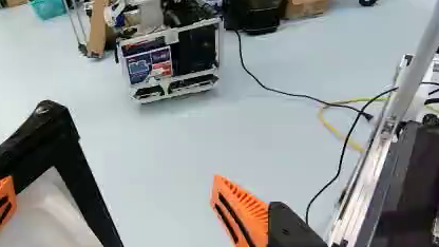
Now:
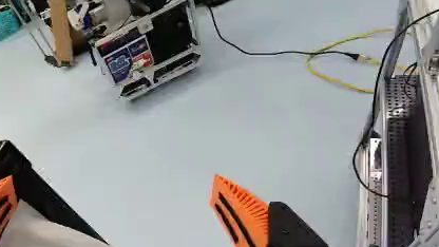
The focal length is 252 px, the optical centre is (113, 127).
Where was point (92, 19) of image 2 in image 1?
[126, 20]
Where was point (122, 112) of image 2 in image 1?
[133, 113]
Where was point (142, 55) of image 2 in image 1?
[163, 64]
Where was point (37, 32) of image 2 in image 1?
[77, 19]
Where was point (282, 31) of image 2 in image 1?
[307, 75]
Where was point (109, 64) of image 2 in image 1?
[129, 65]
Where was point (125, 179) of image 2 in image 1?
[113, 173]
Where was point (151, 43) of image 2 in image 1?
[173, 55]
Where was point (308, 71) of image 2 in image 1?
[318, 119]
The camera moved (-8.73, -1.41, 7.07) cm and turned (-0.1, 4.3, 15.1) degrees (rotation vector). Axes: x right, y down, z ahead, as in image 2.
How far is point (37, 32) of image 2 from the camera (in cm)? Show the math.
Same point in image 1: (77, 19)
Lens distortion: small
Corrected for the turn = (77, 19) rotated by (0.1, -4.3, -15.1) degrees = (30, 32)
Disparity in x = 30 − 37 = -7 px, too small to triangulate
Depth by eye ≈ 351.5 cm
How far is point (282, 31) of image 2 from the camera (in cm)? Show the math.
Same point in image 1: (307, 75)
Lens distortion: small
Corrected for the turn = (307, 75) rotated by (0.1, -4.3, -15.1) degrees = (260, 33)
Disparity in x = 260 − 282 = -22 px
Pixels from centre = 260 − 113 = 147 px
Depth = (focal length × move right − pixels from centre × move ahead) / disparity = (252 × (-8.73) − 147 × 7.07) / (-22) = (-2199.96 − 1039.29) / (-22) = -3239.25 / (-22) = 147.2 cm
